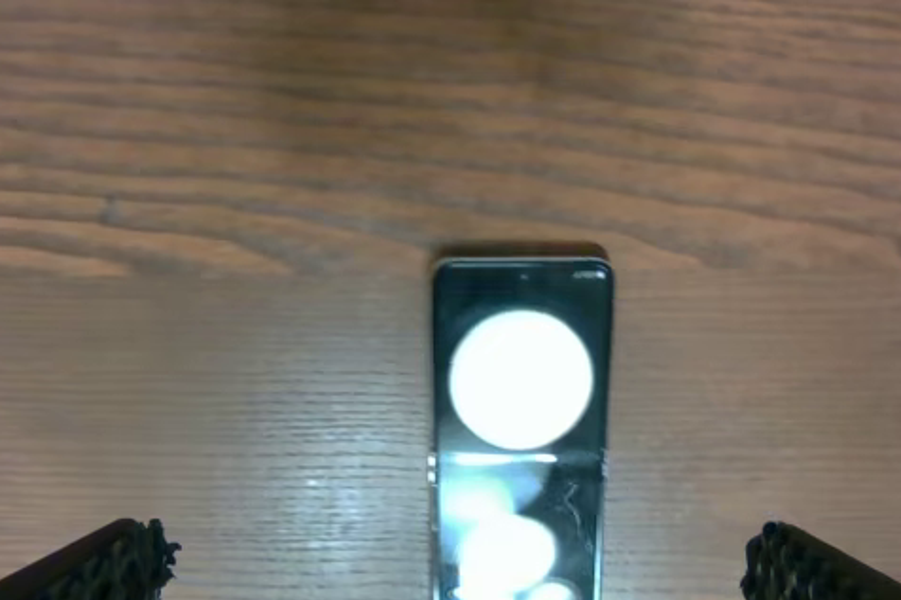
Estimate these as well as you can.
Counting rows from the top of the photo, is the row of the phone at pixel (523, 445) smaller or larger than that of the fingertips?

Smaller.

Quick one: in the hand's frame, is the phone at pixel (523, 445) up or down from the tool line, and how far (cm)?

7.1 centimetres down.

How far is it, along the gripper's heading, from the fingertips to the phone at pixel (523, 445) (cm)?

12.9 centimetres.

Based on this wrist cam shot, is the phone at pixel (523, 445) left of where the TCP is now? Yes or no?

No.

